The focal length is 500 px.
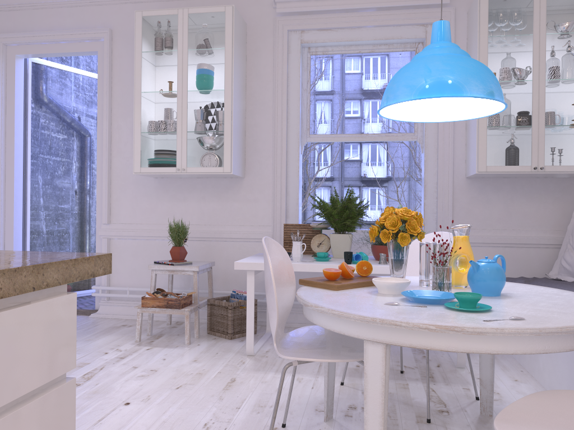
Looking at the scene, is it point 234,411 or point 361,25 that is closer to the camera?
point 234,411

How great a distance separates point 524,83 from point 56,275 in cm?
349

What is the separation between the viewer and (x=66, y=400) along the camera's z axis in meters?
0.93

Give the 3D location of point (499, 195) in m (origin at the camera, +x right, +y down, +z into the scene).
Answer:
(1.66, -0.15, 3.89)

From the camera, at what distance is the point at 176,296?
11.8 feet

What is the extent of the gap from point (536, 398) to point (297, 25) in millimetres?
3548

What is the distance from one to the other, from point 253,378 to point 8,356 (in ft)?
7.10

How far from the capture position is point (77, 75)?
5.27 m

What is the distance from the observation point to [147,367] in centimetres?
298

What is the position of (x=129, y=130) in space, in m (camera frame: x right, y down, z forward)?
(-1.40, -0.75, 4.40)

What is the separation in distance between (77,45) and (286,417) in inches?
153

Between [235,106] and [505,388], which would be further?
[235,106]

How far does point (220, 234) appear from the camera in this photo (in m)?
4.24

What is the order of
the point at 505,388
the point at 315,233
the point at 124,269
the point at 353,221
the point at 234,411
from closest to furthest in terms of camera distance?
the point at 234,411 → the point at 505,388 → the point at 353,221 → the point at 315,233 → the point at 124,269

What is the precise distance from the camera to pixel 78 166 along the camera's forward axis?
529cm

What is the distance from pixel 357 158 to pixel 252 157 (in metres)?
3.46

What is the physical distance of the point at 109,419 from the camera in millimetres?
2229

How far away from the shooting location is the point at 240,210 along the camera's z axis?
4.24 meters

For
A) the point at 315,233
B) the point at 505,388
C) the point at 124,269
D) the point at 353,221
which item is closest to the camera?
the point at 505,388

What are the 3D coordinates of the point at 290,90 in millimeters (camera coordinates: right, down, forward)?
(26, -1053, 4198)

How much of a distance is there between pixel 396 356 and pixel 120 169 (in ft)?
9.23

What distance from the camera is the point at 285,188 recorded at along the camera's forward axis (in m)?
4.17

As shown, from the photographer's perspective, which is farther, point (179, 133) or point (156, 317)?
point (156, 317)
